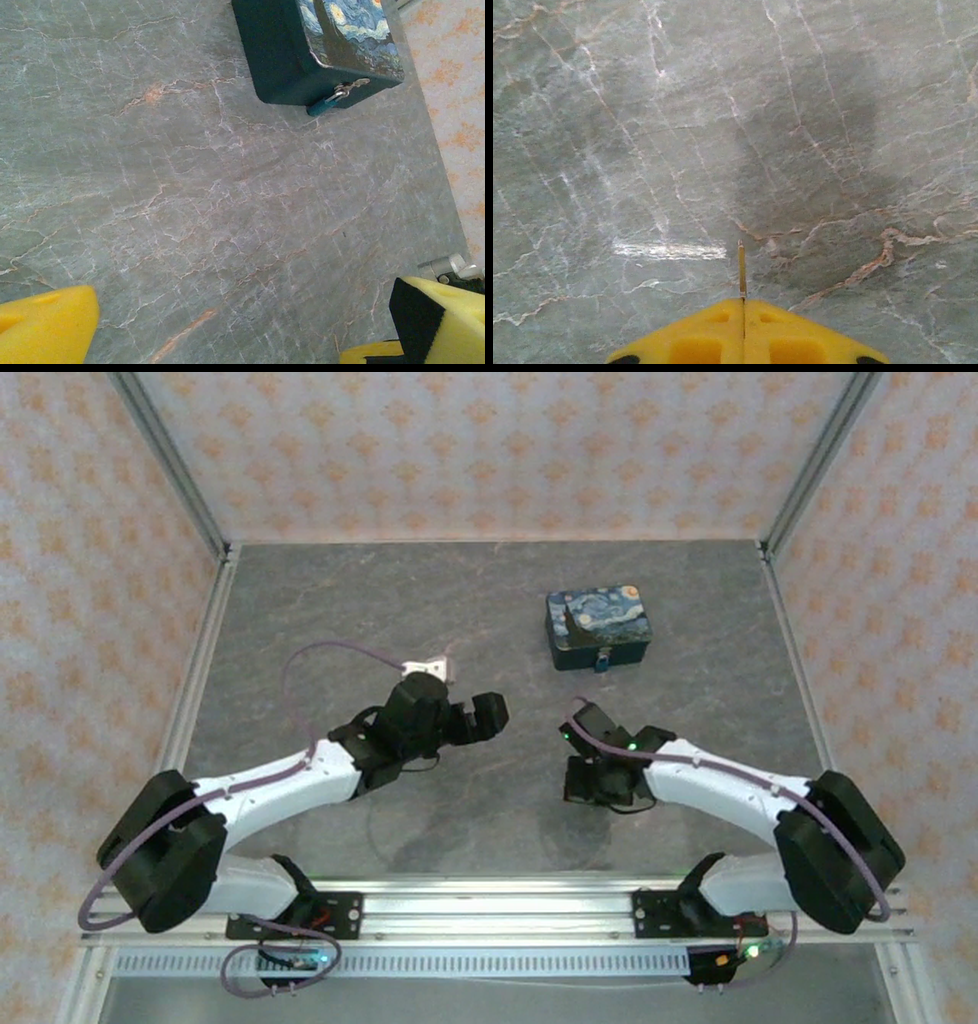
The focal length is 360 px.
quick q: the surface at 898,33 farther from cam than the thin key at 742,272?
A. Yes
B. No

B.

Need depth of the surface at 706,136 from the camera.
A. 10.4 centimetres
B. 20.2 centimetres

A.

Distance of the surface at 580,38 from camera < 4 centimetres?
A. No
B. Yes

A.

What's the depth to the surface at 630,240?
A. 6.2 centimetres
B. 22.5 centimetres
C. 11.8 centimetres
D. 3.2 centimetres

C.

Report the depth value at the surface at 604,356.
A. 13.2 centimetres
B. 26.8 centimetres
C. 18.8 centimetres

A.

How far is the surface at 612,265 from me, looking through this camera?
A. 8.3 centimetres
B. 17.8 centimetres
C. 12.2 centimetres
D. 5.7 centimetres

C.

